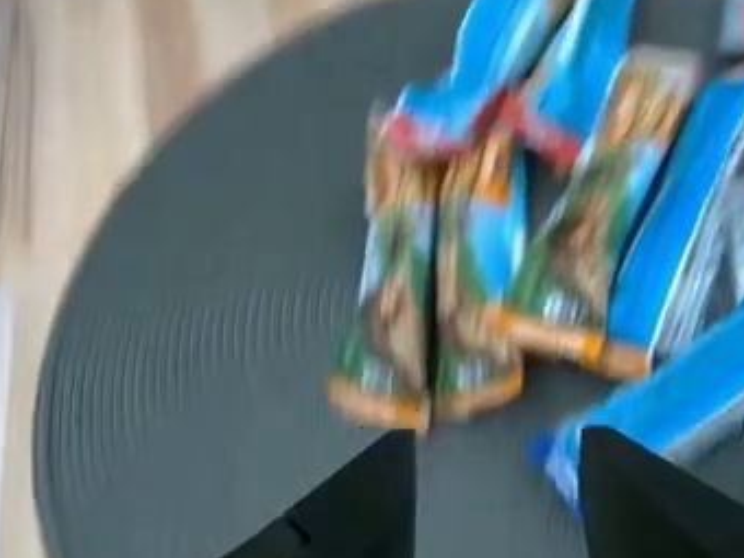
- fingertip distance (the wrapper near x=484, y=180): 0.18 metres
